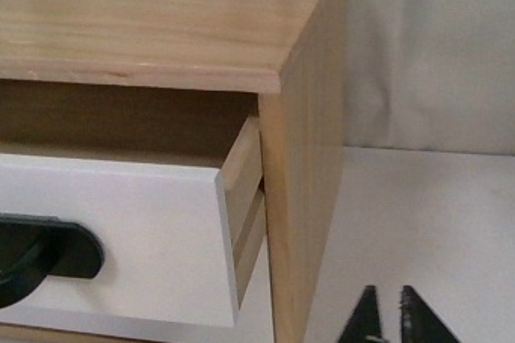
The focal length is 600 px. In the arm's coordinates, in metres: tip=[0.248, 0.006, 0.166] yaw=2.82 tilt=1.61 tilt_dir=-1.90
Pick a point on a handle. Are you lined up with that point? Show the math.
Handle: pixel (68, 247)
Going straight down, the gripper lands: below the picture
Error right in the picture ≈ -0.114 m
Error up in the picture ≈ 0.123 m
Picture right, in the arm's axes = (cos(yaw), sin(yaw)) = (cos(2.82), sin(2.82)) = (-0.949, 0.316)
Picture up, in the arm's axes = (-sin(yaw), cos(yaw)) = (-0.316, -0.949)
Move = error right × picture right + error up × picture up = -0.114 × (-0.949, 0.316) + 0.123 × (-0.316, -0.949) = (0.069, -0.153) m
Target = tip + move = (0.248, 0.006) + (0.069, -0.153) = (0.317, -0.147) m
Distance to move = √(0.069² + (-0.153)²) = 0.168 m
Lined up (within 0.02 m)? 0.168 ≥ 0.02, so no
